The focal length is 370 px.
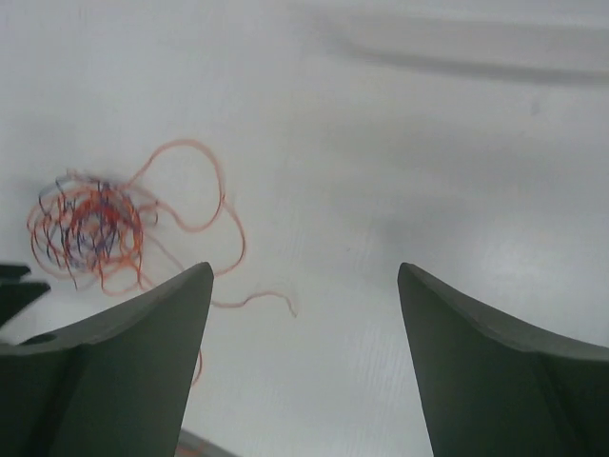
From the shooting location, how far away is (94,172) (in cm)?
49.7

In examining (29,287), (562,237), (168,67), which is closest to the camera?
(562,237)

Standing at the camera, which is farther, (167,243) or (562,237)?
(167,243)

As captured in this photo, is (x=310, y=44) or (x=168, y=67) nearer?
(x=310, y=44)

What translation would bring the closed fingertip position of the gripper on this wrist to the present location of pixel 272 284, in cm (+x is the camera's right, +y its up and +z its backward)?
(-3.8, -4.3, -26.4)

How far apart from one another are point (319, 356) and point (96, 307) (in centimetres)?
31.5

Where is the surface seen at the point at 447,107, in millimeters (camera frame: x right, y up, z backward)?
(131, 115, -346)

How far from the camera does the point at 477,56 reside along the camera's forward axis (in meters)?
0.33

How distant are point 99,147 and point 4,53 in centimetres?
25.0

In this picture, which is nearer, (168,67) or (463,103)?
(463,103)

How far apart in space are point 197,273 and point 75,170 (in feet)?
1.58

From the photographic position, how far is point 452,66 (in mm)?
340

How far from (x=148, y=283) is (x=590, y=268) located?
47.3 cm

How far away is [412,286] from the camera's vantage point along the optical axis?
0.433 feet

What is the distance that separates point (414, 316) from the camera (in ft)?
0.42

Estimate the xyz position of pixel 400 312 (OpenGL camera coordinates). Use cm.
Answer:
(9.3, -8.3, -37.1)

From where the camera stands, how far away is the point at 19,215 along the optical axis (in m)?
0.54

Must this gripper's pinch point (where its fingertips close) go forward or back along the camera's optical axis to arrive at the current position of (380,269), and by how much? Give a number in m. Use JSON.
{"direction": "forward", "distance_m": 0.228}

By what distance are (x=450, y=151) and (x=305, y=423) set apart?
32.0 cm

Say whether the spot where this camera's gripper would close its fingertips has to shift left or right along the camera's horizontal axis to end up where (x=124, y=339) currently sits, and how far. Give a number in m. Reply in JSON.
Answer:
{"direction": "left", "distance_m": 0.038}

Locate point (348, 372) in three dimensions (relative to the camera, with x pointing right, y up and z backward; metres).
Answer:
(0.043, -0.150, -0.387)

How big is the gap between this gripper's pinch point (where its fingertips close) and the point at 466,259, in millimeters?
254

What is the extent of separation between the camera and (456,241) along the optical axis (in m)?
0.35

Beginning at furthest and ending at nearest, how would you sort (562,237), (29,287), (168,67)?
(168,67) → (29,287) → (562,237)

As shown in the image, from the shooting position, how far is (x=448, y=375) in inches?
3.85

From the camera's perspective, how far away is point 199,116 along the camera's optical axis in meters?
0.44

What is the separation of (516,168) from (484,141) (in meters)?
0.04
